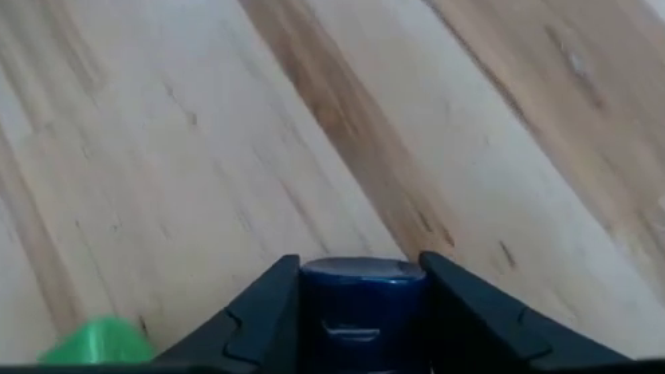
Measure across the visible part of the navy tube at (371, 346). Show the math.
Physical span: about 2.6 cm
Edge pixels: (299, 346), (427, 346)
Apparent span = 427 - 299 = 128 px
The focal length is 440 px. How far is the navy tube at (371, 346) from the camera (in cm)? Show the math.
Depth = focal length * physical span / apparent span = 440 * 2.6 / 128 = 8.9 cm
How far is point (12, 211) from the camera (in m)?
0.137
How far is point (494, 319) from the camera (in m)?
0.070
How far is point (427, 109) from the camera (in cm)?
11.8
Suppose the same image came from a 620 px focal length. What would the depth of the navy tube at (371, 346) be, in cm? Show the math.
Depth = focal length * physical span / apparent span = 620 * 2.6 / 128 = 12.6 cm
